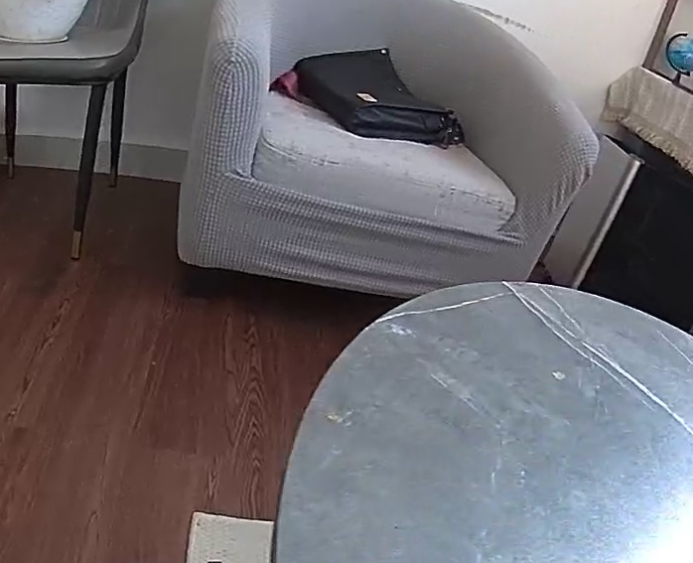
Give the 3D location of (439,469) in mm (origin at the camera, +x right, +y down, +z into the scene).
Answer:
(36, 71, 226)

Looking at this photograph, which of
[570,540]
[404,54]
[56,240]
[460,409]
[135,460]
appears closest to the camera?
[570,540]

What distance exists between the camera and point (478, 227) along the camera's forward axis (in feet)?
3.611

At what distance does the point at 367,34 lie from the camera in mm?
1374

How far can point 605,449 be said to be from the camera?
268 millimetres

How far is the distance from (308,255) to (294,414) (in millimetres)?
288

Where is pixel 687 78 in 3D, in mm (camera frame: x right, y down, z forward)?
(964, -639, 1503)

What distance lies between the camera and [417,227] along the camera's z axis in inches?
42.44

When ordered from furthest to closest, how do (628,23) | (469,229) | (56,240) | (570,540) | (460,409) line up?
1. (628,23)
2. (56,240)
3. (469,229)
4. (460,409)
5. (570,540)

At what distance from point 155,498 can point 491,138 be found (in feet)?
3.049

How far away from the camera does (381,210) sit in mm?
1050

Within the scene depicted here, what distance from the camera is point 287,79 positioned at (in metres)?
1.302

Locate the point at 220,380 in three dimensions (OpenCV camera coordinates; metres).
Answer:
(-0.212, 0.164, 1.006)

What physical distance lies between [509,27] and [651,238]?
0.674m

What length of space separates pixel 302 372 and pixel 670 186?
109.5cm

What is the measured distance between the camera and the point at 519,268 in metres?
1.169

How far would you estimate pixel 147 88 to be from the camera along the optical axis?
1487 millimetres

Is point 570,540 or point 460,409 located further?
point 460,409

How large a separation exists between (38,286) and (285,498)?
108.3cm

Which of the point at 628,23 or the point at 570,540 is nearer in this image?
the point at 570,540

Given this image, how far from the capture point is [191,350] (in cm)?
105.4

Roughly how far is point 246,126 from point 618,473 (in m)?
0.824

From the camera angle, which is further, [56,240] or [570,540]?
[56,240]
